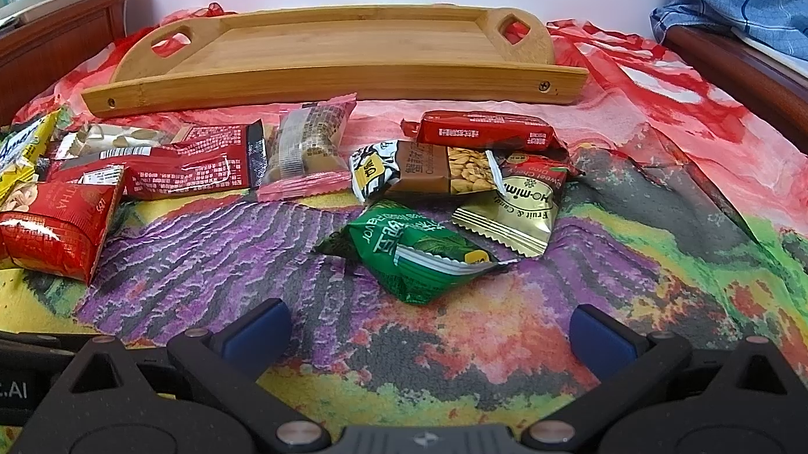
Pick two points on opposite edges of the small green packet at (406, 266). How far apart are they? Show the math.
True size ~ 3.0 cm
Opposite edges: (393, 294), (431, 220)
Size in pixels = sqrt((431 - 393)**2 + (294 - 220)**2) = 83 px
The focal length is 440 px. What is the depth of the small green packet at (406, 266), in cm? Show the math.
Distance from the camera = focal length * true size / size in pixels = 440 * 3.0 / 83 = 15.9 cm
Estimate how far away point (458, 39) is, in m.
0.40
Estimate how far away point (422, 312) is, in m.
0.15
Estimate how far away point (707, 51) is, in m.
0.48
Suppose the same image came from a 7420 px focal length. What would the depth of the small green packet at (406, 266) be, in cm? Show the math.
Distance from the camera = focal length * true size / size in pixels = 7420 * 3.0 / 83 = 268.2 cm
